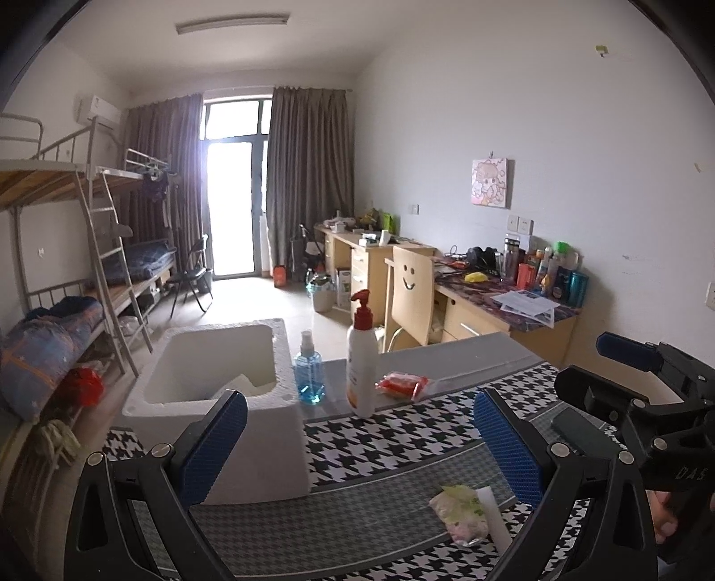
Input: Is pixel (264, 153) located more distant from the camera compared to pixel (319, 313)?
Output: yes
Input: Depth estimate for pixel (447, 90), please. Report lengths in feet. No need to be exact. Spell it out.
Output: five feet
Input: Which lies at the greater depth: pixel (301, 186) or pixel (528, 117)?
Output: pixel (301, 186)
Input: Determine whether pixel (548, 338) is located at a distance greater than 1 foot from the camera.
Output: yes
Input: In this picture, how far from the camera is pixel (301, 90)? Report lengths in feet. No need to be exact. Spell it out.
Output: nine feet
